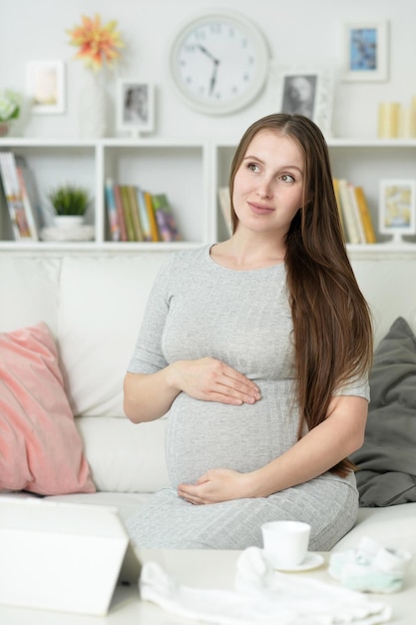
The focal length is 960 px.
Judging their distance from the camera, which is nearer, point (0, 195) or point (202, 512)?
point (202, 512)

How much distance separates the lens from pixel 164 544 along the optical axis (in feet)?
4.97

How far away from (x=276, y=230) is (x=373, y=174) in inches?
79.1

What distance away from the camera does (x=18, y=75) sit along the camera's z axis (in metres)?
3.86

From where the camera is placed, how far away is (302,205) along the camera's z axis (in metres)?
1.81

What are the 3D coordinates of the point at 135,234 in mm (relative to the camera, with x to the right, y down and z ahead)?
(-280, -301, 3693)

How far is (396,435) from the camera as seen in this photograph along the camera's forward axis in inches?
81.4

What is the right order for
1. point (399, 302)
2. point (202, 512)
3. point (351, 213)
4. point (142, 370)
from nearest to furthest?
point (202, 512) → point (142, 370) → point (399, 302) → point (351, 213)

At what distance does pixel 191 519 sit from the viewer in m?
1.57

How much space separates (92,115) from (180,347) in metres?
2.10

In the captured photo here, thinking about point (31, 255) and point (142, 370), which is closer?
point (142, 370)

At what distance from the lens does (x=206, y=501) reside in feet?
5.47

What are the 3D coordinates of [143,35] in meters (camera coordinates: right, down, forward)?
(-0.26, -1.09, 3.79)

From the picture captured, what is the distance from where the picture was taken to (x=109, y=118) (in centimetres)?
382

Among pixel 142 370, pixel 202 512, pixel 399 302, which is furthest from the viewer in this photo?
pixel 399 302

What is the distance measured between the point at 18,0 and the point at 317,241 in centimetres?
248

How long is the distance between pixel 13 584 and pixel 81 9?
3151mm

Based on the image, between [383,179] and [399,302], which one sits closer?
[399,302]

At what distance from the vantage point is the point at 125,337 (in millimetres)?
2385

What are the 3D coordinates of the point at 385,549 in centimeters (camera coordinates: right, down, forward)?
(22, 29, 117)

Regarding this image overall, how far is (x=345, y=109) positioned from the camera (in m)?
3.74

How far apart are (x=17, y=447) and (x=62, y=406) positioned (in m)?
0.17

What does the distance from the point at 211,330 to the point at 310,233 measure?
0.28 metres
